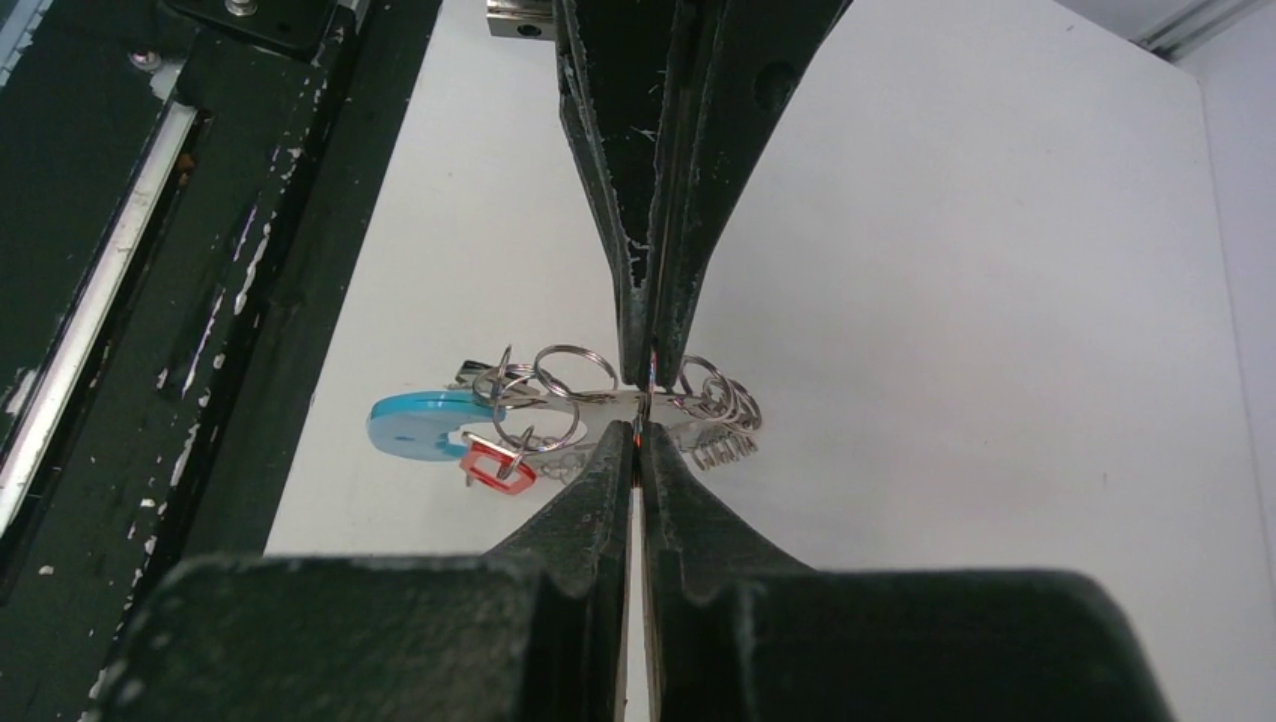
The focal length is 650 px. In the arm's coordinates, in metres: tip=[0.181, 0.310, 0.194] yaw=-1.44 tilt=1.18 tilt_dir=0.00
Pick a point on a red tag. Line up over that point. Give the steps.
Red tag: at (485, 450)
Spot straight below the gripper: (516, 492)
Offset right in the image ≈ -0.029 m
Offset up in the image ≈ 0.004 m
Image right, in the arm's axes = (cos(yaw), sin(yaw)) = (cos(-1.44), sin(-1.44)) = (0.130, -0.991)
Image up, in the arm's axes = (-sin(yaw), cos(yaw)) = (0.991, 0.130)
Move = offset right × image right + offset up × image up = -0.029 × (0.130, -0.991) + 0.004 × (0.991, 0.130) = (0.000, 0.029) m
New position = tip + move = (0.181, 0.310) + (0.000, 0.029) = (0.181, 0.339) m
Length of the move = √(0.000² + 0.029²) = 0.029 m
Lined up already (within 0.02 m)? 0.029 ≥ 0.02, so no
